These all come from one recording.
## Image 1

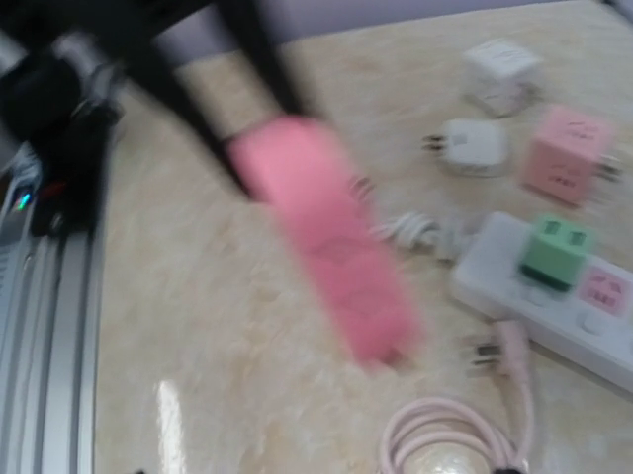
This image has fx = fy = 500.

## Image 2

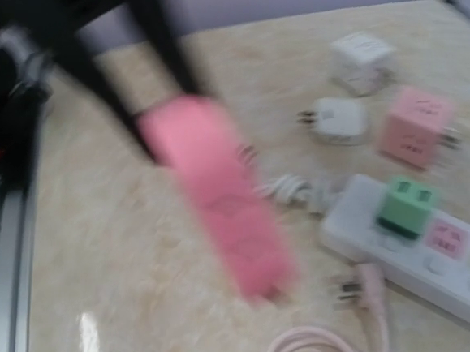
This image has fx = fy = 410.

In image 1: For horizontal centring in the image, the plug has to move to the left.
